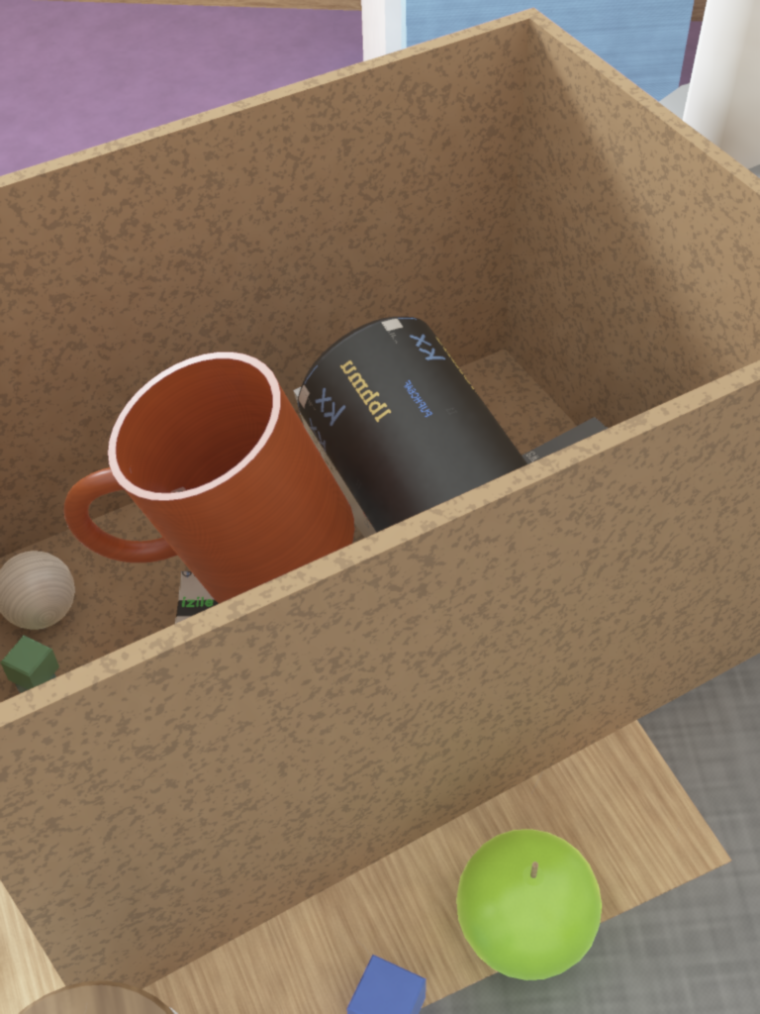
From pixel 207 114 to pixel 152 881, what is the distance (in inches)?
12.98

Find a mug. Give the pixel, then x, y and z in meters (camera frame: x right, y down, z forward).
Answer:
(235,511), at (-0.056, 0.002, 0.473)

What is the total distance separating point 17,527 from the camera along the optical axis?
66.0 cm

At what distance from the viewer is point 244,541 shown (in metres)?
0.487

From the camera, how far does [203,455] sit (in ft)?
1.779

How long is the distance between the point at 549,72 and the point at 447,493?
0.759 feet

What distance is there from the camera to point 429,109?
0.610 m

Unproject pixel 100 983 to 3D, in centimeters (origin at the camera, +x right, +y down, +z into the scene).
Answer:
(-8.6, 14.7, 38.1)

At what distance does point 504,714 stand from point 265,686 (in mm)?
144

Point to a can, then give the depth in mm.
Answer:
[402, 421], 535 mm

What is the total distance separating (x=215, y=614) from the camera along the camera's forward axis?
376 millimetres

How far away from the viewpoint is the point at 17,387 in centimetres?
59.7

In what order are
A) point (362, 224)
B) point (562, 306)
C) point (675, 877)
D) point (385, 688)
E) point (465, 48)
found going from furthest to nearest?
1. point (562, 306)
2. point (362, 224)
3. point (465, 48)
4. point (675, 877)
5. point (385, 688)

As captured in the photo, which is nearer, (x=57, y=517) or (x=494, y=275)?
(x=57, y=517)

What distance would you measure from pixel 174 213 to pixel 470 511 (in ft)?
0.839

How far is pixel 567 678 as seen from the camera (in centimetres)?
52.6

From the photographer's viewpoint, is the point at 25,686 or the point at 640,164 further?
the point at 25,686

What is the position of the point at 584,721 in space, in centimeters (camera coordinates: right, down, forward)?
(9.4, 9.9, 56.7)

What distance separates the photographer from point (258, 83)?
2.589 m
